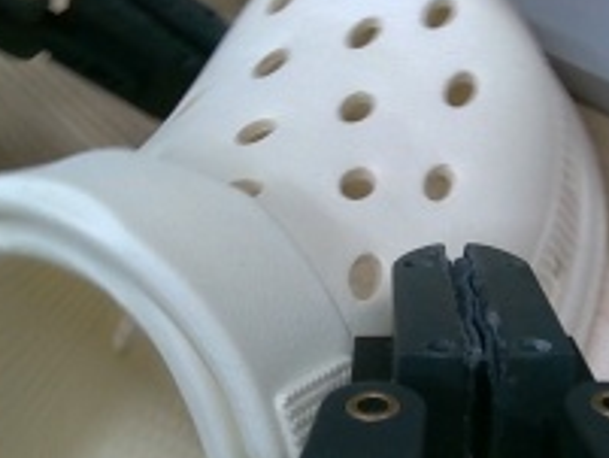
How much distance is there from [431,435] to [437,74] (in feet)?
0.274

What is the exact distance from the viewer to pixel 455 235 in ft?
0.388

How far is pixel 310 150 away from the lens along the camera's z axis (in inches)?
4.90

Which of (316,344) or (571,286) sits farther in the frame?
(571,286)

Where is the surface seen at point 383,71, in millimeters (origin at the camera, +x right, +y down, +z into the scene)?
(17, -33, 139)

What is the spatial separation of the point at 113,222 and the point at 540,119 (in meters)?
0.094

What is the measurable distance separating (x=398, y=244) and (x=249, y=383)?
41mm

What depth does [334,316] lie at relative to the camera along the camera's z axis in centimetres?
9.7

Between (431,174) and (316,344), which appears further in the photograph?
(431,174)

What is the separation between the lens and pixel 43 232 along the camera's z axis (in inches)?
3.75

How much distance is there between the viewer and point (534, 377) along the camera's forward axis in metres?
0.073

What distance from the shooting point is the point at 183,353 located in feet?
0.288

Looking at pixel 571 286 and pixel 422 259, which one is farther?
pixel 571 286

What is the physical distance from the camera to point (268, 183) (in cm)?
11.5

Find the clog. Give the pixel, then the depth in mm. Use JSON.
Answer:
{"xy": [368, 98], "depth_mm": 136}

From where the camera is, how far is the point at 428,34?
14.4cm

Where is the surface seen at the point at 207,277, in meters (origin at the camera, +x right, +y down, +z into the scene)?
(-0.012, 0.006, 0.087)
